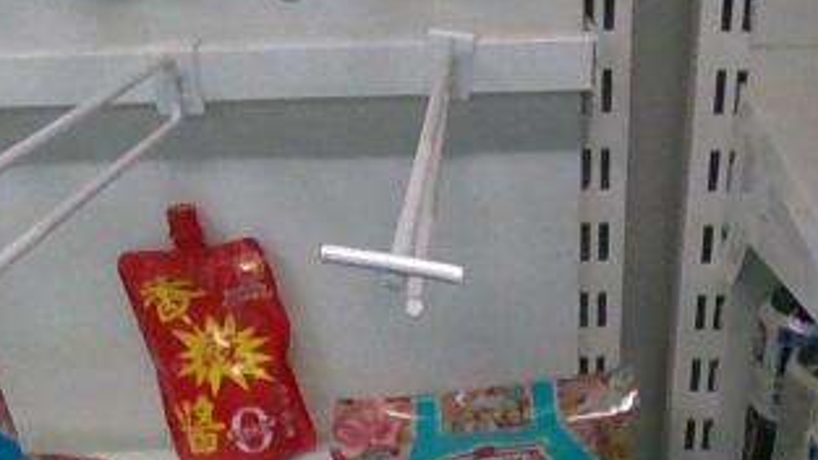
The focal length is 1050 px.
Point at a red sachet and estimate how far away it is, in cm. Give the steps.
Position in the image: (205, 299)
Edges: (153, 359), (287, 316)
Size in the image = sqrt((287 - 153)^2 + (359 - 316)^2) = 141 px
Real size: about 9.0 cm
Depth = focal length * real size / size in the image = 1050 * 9.0 / 141 = 67.0 cm
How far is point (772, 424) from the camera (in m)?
0.649
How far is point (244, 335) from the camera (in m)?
0.658
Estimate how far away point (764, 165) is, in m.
0.550
